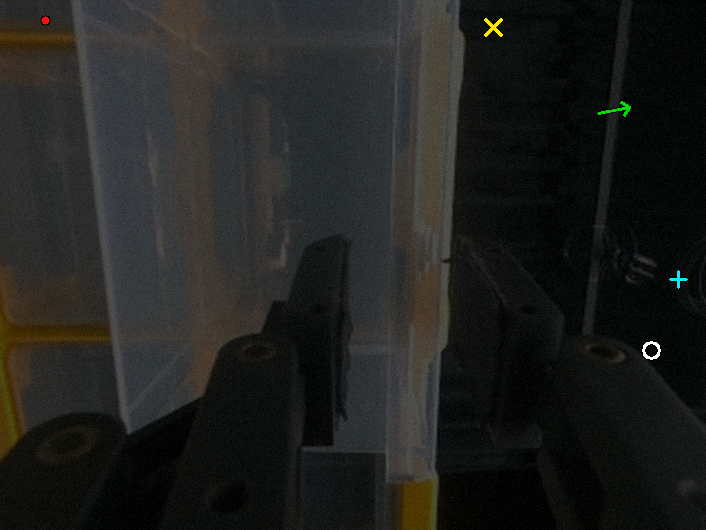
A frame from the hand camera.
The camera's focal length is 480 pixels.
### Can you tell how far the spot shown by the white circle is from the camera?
7.3ft

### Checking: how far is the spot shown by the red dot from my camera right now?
0.6ft

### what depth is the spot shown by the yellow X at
6.6ft

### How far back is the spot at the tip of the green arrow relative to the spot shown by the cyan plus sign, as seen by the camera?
2.7ft

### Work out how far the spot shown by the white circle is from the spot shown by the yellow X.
5.4ft

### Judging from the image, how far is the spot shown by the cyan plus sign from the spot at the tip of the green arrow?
3.7ft

